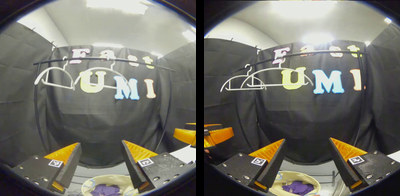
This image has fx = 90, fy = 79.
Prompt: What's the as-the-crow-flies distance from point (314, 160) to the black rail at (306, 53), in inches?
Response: That's roughly 45.6 inches.

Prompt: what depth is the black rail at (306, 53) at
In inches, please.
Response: About 14.7 inches from the camera.

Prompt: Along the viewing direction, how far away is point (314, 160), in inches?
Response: Close to 29.7 inches.

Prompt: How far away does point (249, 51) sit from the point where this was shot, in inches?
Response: The depth is 43.3 inches.

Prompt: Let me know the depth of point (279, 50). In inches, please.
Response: Roughly 45.5 inches.

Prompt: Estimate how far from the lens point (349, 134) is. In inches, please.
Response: 30.1 inches.

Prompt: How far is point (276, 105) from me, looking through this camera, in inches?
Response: Depth: 35.7 inches.

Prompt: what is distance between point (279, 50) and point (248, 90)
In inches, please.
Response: About 33.6 inches.

